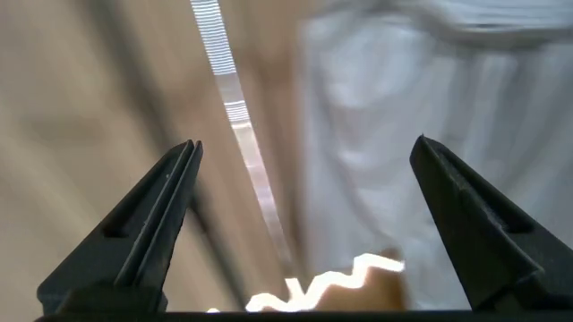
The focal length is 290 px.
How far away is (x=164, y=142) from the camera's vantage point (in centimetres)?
54.6

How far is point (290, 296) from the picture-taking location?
97.4 cm

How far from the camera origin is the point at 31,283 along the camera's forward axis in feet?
2.15
